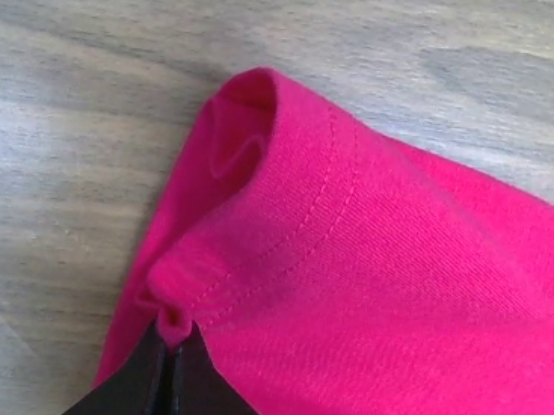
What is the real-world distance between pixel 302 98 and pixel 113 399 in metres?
0.078

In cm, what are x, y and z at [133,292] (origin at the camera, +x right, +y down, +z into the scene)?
(-3.6, 2.1, 14.4)

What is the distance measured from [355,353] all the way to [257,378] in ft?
0.091

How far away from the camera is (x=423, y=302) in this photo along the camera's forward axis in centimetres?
15.9

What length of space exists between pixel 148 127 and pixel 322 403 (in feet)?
0.291

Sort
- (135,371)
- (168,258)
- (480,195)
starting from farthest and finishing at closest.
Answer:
(480,195)
(168,258)
(135,371)

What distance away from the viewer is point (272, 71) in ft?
0.445

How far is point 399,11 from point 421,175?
0.041 m

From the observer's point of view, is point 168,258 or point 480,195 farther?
point 480,195

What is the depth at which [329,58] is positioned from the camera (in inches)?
5.95

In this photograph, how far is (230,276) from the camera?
0.145 metres

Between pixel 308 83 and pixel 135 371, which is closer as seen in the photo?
pixel 135 371

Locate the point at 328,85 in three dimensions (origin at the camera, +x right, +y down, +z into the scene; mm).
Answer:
(12, -30, 152)

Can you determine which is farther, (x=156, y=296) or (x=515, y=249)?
(x=515, y=249)

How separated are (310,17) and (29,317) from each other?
0.331 feet

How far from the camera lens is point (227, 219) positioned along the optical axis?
0.447ft

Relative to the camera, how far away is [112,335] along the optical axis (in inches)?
5.71

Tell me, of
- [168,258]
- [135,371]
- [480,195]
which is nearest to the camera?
[135,371]

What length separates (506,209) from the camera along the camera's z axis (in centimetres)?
16.8

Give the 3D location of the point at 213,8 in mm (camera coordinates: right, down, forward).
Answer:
(-15, -46, 141)

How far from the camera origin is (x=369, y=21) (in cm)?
15.2

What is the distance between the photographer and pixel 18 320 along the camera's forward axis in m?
0.139

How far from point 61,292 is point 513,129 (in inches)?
4.96
